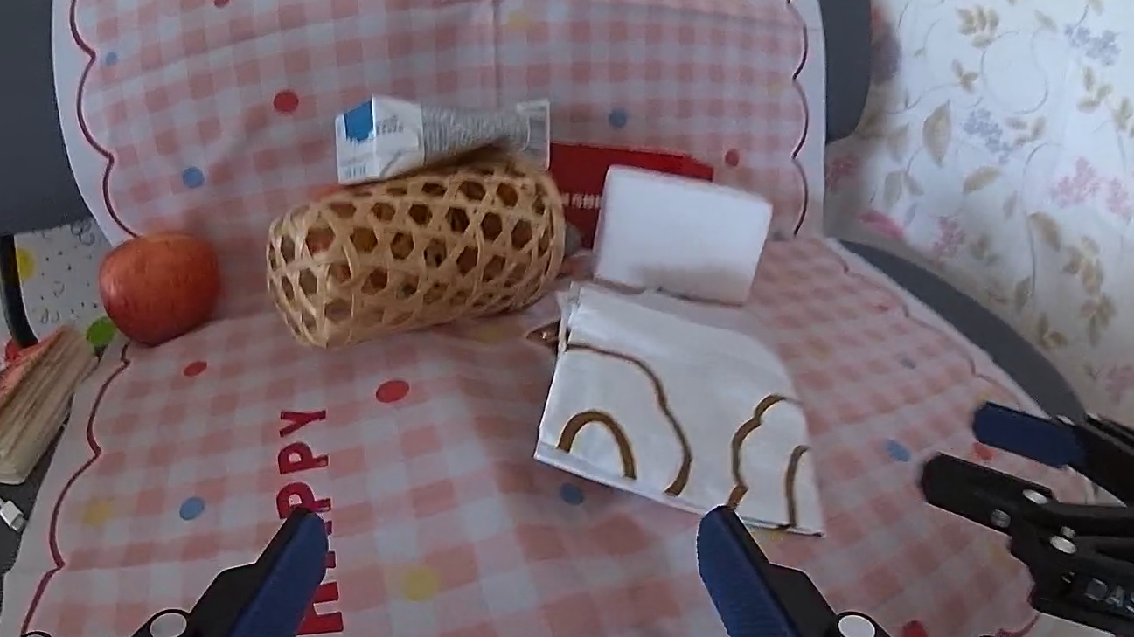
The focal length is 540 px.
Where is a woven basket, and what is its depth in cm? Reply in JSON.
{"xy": [467, 240], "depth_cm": 23.5}
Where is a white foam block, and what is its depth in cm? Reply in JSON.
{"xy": [680, 236], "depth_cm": 29.6}
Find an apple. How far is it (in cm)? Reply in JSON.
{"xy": [161, 284], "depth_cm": 26.5}
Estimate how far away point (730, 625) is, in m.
0.090
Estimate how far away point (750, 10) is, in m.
0.324
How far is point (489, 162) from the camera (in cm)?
27.1
